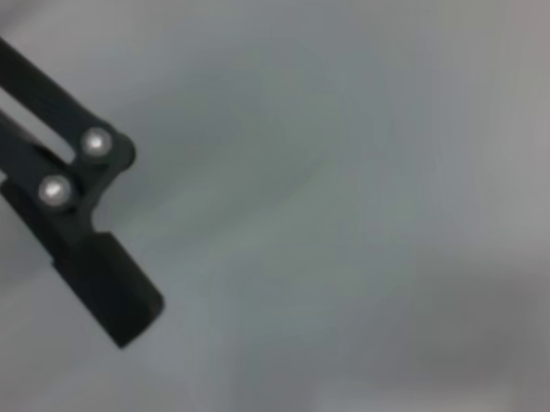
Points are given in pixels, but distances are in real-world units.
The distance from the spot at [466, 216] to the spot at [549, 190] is 26 mm.
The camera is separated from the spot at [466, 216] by 222 mm.
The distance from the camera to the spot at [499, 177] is 222 mm.
